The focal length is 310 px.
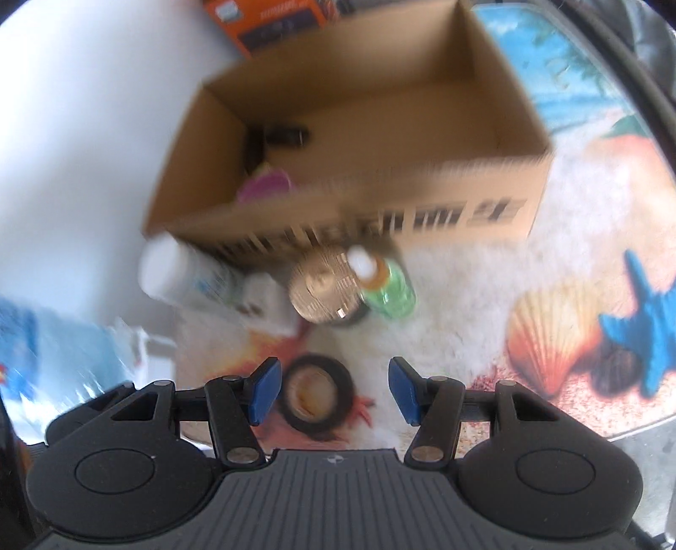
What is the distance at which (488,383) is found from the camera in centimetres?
19.7

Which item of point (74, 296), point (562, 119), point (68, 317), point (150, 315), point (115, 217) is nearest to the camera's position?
point (562, 119)

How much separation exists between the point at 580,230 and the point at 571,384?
120 millimetres

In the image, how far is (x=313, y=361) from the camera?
0.241 meters

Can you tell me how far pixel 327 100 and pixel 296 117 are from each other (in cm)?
4.7

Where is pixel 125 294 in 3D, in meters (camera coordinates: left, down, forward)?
(0.582, 0.018, 0.737)

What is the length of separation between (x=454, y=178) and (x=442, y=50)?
0.212 metres

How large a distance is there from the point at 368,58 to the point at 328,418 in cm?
34.1

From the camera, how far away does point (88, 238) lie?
62.6 cm

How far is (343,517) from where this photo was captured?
41mm

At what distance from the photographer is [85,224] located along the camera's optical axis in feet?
2.015

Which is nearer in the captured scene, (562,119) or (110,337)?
(562,119)

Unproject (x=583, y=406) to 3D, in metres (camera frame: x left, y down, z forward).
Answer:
(-0.175, 0.084, 0.161)

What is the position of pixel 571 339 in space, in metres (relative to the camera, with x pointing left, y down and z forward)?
(-0.168, 0.037, 0.179)

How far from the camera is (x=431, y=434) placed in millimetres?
64

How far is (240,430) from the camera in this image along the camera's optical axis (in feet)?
0.216

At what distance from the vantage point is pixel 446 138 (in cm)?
26.3

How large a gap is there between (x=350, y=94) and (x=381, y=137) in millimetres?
78

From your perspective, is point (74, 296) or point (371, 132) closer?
point (371, 132)

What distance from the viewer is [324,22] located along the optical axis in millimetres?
879

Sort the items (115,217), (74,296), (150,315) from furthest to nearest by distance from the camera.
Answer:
(150,315) → (115,217) → (74,296)

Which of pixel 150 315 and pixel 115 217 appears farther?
pixel 150 315

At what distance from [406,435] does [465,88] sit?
13.34 inches
